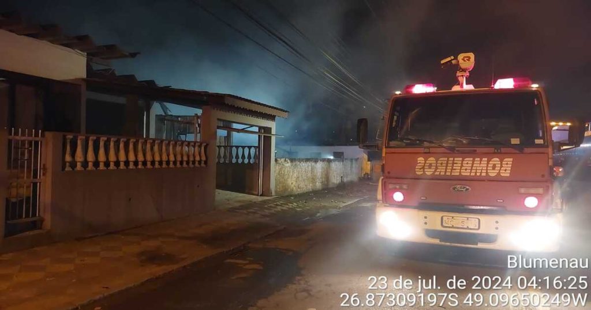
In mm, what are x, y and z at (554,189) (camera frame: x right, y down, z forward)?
(3309, 438, 5301)

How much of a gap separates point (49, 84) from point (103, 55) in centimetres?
143

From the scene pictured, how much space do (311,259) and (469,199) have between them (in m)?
2.46

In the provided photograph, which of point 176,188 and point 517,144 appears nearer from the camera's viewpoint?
point 517,144

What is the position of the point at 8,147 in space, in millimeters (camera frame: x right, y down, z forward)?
(-4285, -117, 6215)

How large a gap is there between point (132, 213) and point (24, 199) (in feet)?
7.00

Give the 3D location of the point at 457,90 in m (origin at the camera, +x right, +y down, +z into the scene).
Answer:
(2.41, -0.97, 6.18)

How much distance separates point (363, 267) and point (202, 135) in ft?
19.9

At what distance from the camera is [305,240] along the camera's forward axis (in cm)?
790

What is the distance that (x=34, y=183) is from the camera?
6535 mm

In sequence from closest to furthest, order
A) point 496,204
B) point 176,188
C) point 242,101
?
point 496,204 < point 176,188 < point 242,101

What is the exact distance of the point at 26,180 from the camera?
20.3 ft

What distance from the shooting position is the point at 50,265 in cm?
553

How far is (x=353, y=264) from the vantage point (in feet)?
19.7

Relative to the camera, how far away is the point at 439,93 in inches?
246

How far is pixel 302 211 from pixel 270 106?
3.50m

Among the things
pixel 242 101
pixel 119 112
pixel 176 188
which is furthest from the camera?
pixel 119 112

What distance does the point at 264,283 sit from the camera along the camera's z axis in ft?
17.1

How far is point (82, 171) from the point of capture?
22.9 ft

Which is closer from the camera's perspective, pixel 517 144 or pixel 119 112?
pixel 517 144

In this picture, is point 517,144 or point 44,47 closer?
point 517,144

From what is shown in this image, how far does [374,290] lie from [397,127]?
2610 millimetres

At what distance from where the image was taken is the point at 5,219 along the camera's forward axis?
19.5 feet
